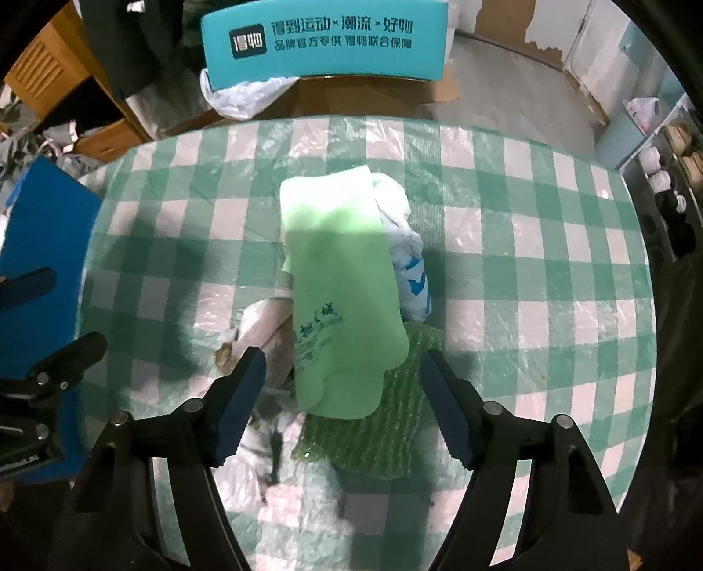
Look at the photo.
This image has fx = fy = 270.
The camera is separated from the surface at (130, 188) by 8 in.
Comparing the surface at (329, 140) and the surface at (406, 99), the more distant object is the surface at (406, 99).
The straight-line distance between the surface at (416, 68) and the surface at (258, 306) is 15 in.
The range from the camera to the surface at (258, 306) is 6 in.
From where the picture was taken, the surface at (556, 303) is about 6 in away.
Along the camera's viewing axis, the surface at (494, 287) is 7 in out.
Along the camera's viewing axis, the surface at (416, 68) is 11 in out.
